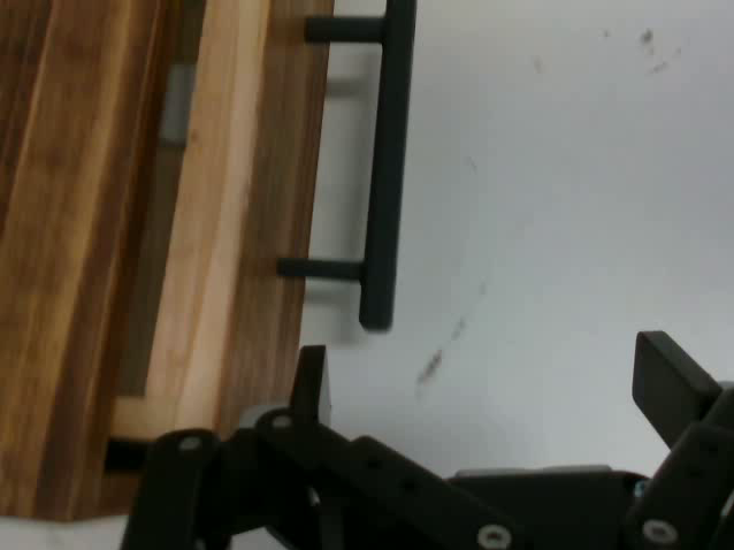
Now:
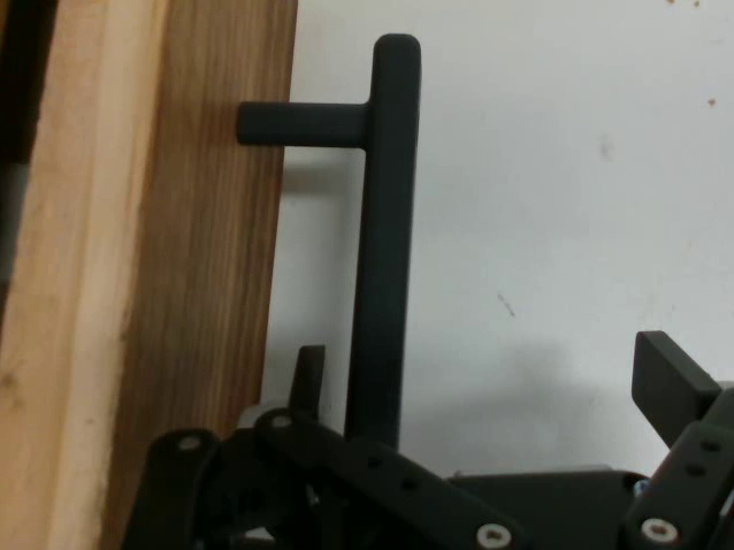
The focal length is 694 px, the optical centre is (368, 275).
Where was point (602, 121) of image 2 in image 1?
[536, 52]
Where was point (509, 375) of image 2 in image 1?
[472, 209]
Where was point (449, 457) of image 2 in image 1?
[432, 259]
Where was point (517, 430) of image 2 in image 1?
[476, 241]
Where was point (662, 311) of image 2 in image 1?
[570, 167]
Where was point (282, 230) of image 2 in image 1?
[325, 122]
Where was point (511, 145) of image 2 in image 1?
[477, 67]
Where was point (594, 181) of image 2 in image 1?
[529, 89]
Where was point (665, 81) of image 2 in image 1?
[577, 27]
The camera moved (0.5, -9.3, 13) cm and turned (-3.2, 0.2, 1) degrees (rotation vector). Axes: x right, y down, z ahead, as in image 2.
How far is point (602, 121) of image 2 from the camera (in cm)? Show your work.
Same point in image 1: (536, 52)
Lens distortion: small
Corrected for the turn = (536, 52) rotated by (3.2, -0.2, -1) degrees = (532, 6)
Disparity in y = 6 - 121 = -115 px
Pixels from centre = 6 - 275 = -269 px
Depth = (focal length × move down - pixels from centre × move ahead) / disparity = (694 × (-9.3) - (-269) × 13) / (-115) = (-6454.2 - (-3497)) / (-115) = -2957.2 / (-115) = 25.7 cm
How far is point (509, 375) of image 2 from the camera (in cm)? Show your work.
Same point in image 1: (472, 209)
Lens distortion: small
Corrected for the turn = (472, 209) rotated by (3.2, -0.2, -1) degrees = (469, 168)
Disparity in y = 168 - 375 = -207 px
Pixels from centre = 168 - 275 = -107 px
Depth = (focal length × move down - pixels from centre × move ahead) / disparity = (694 × (-9.3) - (-107) × 13) / (-207) = (-6454.2 - (-1391)) / (-207) = -5063.2 / (-207) = 24.5 cm
